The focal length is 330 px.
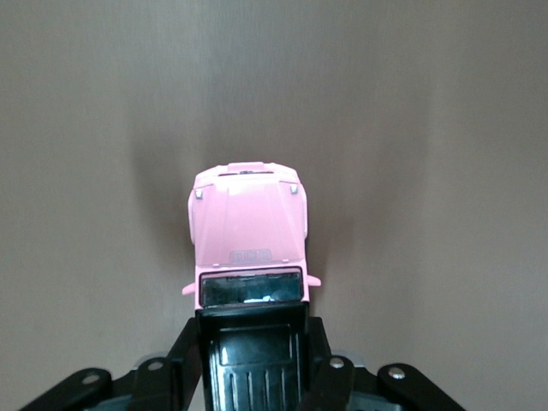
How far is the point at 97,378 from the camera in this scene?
10.7 centimetres

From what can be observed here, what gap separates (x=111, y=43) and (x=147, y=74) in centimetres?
2.0

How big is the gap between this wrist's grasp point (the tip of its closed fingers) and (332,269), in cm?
5.2

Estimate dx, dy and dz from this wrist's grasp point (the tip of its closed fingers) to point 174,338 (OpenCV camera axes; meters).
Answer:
(-0.045, 0.008, 0.016)

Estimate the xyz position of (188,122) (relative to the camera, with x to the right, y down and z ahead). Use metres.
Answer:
(-0.042, -0.041, 0.159)

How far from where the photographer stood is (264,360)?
13.0 cm

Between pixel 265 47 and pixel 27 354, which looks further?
pixel 27 354

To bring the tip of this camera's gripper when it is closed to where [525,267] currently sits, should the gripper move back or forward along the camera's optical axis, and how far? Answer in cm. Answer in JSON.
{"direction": "forward", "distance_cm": 2.1}

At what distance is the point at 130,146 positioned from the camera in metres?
0.16

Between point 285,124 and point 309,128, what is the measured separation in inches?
0.47

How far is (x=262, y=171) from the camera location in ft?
0.47

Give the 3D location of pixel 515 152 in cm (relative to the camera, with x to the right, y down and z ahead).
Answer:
(12.5, -3.0, 17.3)

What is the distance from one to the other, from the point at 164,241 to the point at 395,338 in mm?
139

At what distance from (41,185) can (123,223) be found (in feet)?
0.14

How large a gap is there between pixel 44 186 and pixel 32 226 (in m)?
0.02

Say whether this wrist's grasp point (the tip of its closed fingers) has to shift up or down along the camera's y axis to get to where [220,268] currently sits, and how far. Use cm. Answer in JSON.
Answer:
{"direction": "up", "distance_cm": 3.8}

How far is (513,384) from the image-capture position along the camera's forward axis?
0.20m

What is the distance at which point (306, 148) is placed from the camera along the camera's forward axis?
0.17 m

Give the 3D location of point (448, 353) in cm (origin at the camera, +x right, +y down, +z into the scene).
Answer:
(10.1, 8.4, 19.3)

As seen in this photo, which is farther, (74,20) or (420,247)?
(420,247)

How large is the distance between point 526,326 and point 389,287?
0.291ft

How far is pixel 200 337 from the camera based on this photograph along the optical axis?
0.426 feet

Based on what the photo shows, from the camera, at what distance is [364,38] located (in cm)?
15.7

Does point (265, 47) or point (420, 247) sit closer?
point (265, 47)

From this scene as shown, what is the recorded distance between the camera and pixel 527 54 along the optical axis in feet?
0.54
